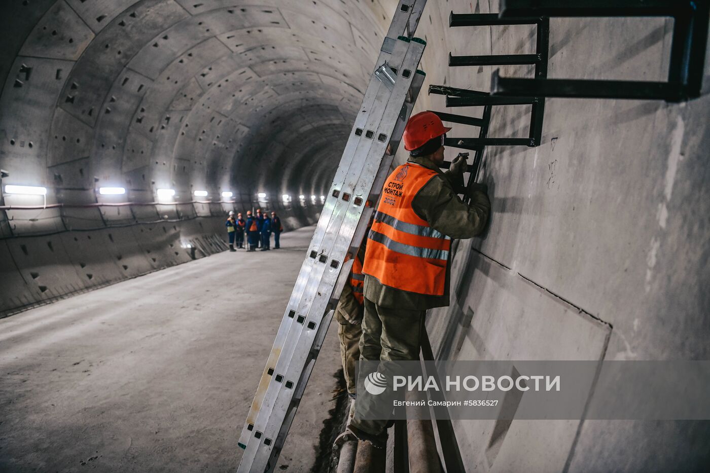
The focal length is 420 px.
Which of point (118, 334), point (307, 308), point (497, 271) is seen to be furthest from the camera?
point (118, 334)

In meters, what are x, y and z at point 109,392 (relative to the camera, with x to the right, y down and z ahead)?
(-2.48, 1.58, 4.25)

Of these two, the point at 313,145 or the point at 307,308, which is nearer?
the point at 307,308

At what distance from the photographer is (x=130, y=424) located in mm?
3641

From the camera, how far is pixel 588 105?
137cm

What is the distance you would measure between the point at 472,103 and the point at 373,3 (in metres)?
4.62

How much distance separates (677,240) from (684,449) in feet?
1.42

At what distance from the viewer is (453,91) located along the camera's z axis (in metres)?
2.20

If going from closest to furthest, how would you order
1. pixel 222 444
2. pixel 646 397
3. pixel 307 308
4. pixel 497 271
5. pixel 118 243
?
pixel 646 397 < pixel 497 271 < pixel 307 308 < pixel 222 444 < pixel 118 243

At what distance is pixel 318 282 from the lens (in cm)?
239

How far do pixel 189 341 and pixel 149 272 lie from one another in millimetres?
6671

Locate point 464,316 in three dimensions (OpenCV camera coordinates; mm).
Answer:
(645, 470, 2473)

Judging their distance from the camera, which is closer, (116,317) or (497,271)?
(497,271)

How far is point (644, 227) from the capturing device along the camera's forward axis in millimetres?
1032

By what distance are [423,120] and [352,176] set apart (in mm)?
581

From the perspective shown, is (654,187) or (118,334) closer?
(654,187)

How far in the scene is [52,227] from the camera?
9.08 metres

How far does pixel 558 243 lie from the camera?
1.45 meters

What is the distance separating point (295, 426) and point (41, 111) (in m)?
8.32

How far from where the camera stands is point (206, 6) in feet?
28.0

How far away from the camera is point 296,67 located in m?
12.5

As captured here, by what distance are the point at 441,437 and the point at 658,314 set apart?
1.64 m

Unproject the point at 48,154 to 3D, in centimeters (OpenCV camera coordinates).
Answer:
(-642, -171, 880)
